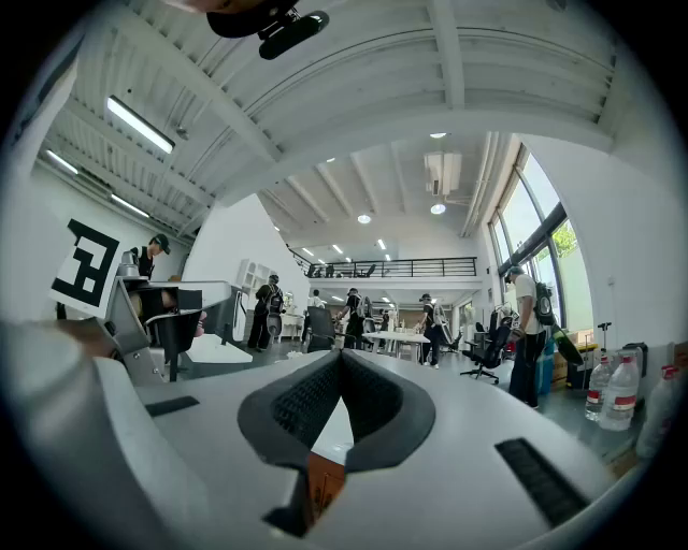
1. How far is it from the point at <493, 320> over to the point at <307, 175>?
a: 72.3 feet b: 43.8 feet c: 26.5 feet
c
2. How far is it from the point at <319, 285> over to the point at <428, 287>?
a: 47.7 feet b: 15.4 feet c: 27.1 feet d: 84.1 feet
b
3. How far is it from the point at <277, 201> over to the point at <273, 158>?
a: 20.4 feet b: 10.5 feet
a
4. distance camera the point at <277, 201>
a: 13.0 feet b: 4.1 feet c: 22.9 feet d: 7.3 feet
c
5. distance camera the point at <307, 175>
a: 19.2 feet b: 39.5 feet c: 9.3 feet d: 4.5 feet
a
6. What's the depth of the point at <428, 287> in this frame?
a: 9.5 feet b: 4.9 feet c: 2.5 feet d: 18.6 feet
d
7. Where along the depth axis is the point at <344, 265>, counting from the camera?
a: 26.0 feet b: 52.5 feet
a
